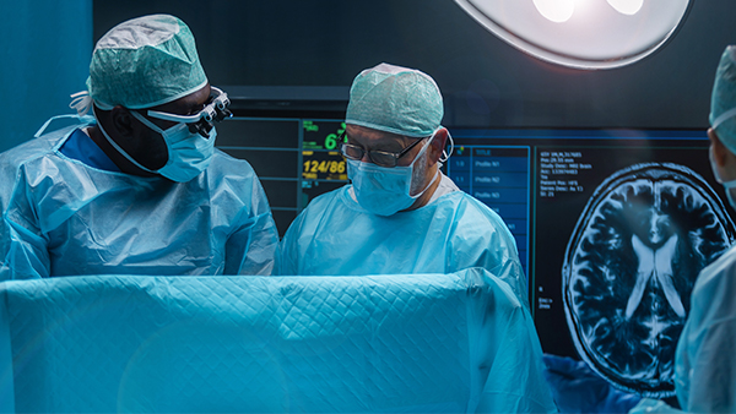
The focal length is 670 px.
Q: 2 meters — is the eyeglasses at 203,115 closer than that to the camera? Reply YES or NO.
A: YES
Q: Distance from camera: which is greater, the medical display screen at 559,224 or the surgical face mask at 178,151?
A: medical display screen
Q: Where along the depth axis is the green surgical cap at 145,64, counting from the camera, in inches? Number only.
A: 45.9
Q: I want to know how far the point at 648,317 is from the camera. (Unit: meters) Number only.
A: 1.778
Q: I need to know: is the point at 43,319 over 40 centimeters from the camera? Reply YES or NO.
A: YES
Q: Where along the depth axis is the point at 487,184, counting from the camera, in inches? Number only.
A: 72.1
